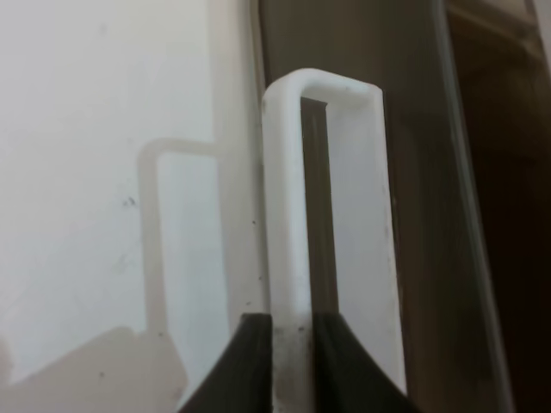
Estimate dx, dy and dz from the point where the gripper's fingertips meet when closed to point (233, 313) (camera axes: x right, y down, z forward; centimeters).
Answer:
(-1.7, 0.4, 4.9)

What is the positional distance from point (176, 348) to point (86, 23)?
99 mm

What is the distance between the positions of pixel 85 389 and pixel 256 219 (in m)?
0.074

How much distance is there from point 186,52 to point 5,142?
6.3cm

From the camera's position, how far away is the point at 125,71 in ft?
0.520

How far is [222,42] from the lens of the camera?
183 millimetres

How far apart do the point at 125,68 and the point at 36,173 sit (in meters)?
0.041

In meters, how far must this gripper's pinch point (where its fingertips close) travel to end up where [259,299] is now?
0.057

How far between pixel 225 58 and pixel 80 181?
0.067 metres

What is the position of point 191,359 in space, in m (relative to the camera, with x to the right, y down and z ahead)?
(-0.026, 0.046, 0.160)

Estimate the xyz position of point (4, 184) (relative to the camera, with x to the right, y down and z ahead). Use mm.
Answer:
(-71, -6, 138)

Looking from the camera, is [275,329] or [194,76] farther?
[194,76]

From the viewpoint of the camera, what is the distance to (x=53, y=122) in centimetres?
14.7

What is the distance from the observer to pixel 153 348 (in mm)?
154

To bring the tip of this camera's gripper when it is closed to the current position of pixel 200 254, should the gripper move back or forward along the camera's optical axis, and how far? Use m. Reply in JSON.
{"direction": "forward", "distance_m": 0.045}

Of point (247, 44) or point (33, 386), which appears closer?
point (33, 386)

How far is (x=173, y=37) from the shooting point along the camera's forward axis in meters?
0.170

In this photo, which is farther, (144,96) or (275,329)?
(144,96)

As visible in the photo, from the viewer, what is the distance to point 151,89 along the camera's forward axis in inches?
6.41

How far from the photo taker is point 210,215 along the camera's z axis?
169 millimetres

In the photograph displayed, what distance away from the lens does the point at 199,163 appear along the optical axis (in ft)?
0.556

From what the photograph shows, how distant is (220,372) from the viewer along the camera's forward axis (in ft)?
0.297

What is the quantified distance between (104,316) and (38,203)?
3.5 centimetres

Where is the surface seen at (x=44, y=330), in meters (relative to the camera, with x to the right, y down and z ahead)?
(-0.061, 0.032, 0.138)
